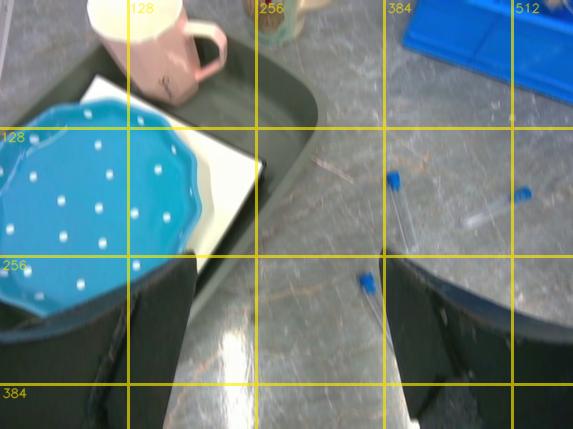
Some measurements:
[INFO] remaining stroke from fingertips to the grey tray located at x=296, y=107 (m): 0.249
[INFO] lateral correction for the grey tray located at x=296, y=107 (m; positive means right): +0.008
